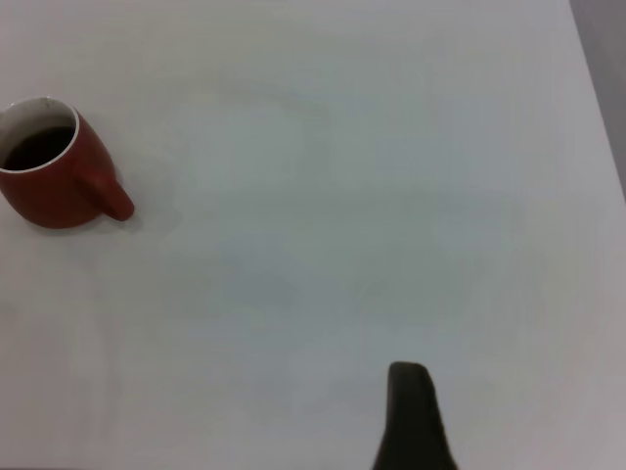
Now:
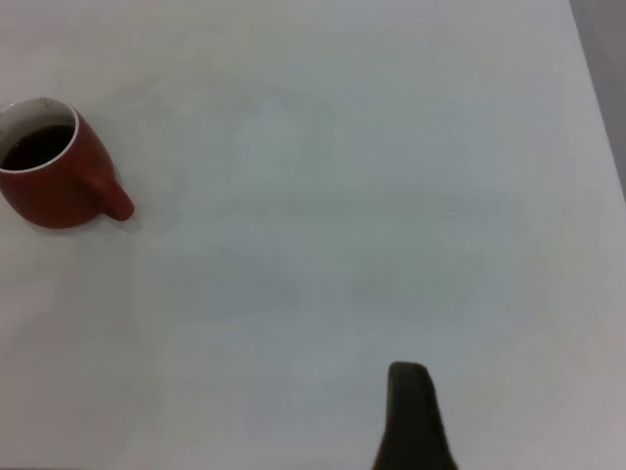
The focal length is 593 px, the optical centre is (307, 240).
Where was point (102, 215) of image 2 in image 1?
[102, 216]
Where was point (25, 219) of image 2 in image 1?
[26, 220]
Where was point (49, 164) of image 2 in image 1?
[49, 164]
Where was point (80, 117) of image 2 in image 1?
[81, 117]
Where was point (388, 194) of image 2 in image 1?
[388, 194]
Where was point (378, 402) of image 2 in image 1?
[378, 402]
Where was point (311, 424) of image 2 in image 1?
[311, 423]
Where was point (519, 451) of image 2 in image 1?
[519, 450]
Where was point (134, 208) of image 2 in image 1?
[134, 208]
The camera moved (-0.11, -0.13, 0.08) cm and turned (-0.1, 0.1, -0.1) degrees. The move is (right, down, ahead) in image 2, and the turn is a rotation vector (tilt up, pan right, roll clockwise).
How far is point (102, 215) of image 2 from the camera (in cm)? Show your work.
Match in image 1: (102, 216)
Lens distortion: small
Without the rotation = (102, 216) rotated by (0.1, -0.1, 0.1) degrees = (101, 215)
Parallax in x = 101 − 102 = -1 px, too small to triangulate
Depth ≈ 56.4 cm
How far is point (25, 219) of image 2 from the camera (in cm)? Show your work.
Match in image 1: (26, 220)
Lens distortion: small
Without the rotation = (26, 220) rotated by (0.1, -0.1, 0.1) degrees = (25, 218)
Parallax in y = 218 − 219 = -1 px, too small to triangulate
Depth ≈ 56.2 cm
